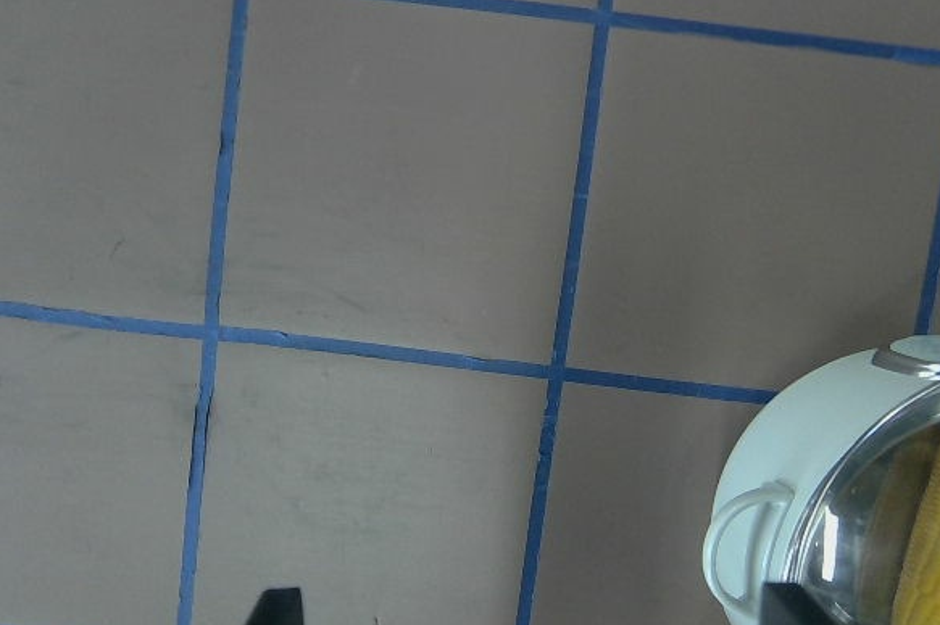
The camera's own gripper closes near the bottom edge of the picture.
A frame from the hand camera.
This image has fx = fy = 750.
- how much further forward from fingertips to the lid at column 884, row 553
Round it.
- Along the gripper's pointing direction, the lid at column 884, row 553 lies ahead of the fingertips by 31 centimetres.
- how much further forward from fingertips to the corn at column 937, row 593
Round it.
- Along the gripper's pointing direction, the corn at column 937, row 593 lies ahead of the fingertips by 26 centimetres.
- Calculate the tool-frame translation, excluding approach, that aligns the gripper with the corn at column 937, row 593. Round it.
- To line the gripper up with the corn at column 937, row 593 in its own frame, it should move 26 centimetres to the right and 12 centimetres down.
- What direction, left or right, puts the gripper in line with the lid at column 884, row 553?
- The side of the gripper that the lid at column 884, row 553 is on is the right.
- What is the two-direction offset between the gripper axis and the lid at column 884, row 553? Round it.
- Aligning the claw with the lid at column 884, row 553 in the tool frame takes 26 centimetres to the right and 12 centimetres down.
